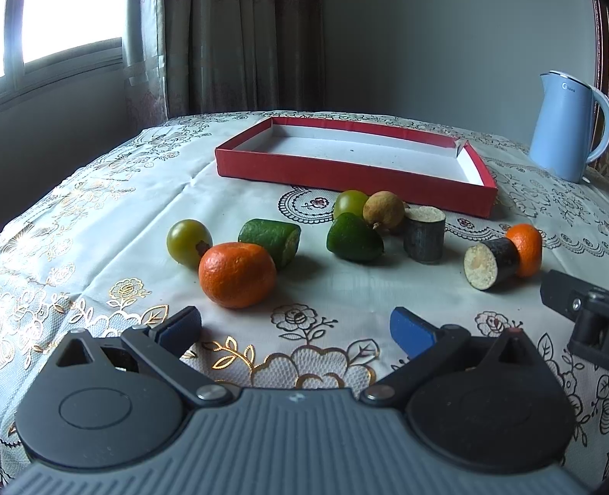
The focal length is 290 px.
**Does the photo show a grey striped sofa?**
No.

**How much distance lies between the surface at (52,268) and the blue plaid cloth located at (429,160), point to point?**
No blue plaid cloth in view.

**Where in the image do you see the empty red tray, and how far from the camera (in meters)?**
(354,175), 0.27 metres

**depth check: the brown fruit vs the surface at (229,357), which is farther**
The brown fruit.

